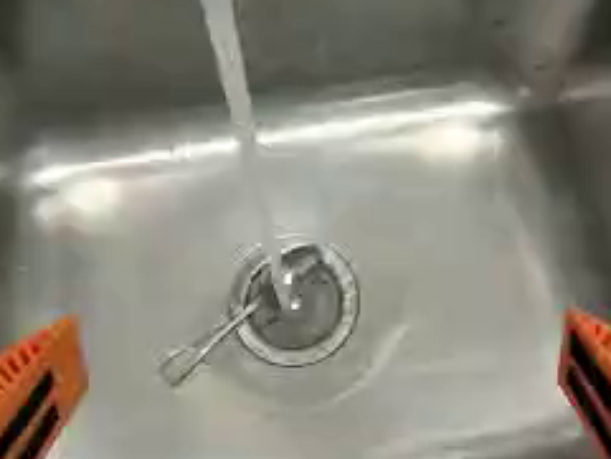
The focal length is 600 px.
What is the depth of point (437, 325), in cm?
51.7
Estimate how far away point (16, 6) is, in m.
0.42
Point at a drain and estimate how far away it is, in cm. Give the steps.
Pixel: (300, 338)
Opposite edges: (246, 320), (356, 291)
Apparent span = √((356 - 246)² + (320 - 291)²) = 114 px
True span ≈ 10.0 cm
Distance from the camera = focal length × true span / apparent span = 600 × 10.0 / 114 = 52.6 cm
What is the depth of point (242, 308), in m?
0.53
